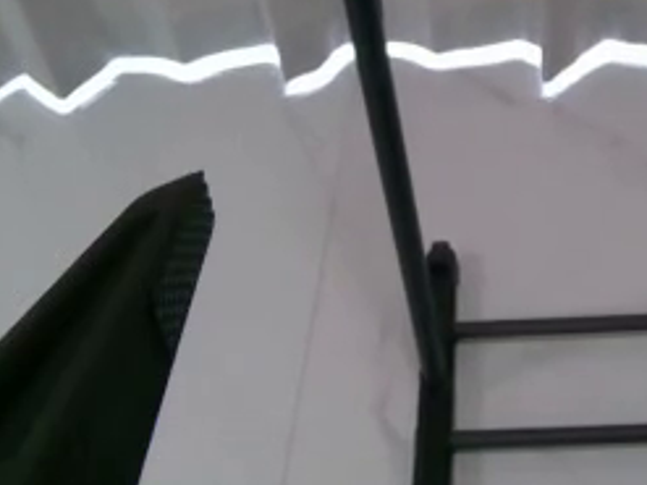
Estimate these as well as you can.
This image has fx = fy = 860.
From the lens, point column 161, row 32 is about 137.9 centimeters away.
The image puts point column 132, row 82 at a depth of 143.3 centimeters.
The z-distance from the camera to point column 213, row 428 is 94.3 centimeters.
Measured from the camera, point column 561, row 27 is 121.5 centimeters away.
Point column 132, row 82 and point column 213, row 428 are 69.8 centimeters apart.
